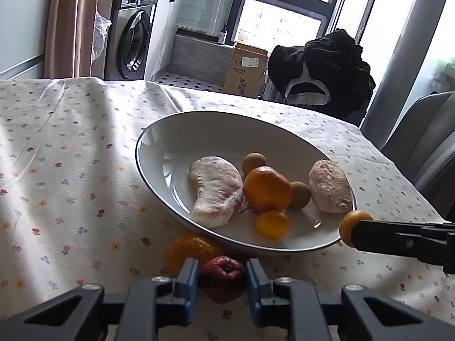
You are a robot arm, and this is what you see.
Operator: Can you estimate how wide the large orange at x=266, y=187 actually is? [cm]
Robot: Maybe 4.1 cm.
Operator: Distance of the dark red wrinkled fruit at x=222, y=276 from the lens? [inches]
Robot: It's 5.4 in away.
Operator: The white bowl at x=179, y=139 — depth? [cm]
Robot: Looks like 31.8 cm.
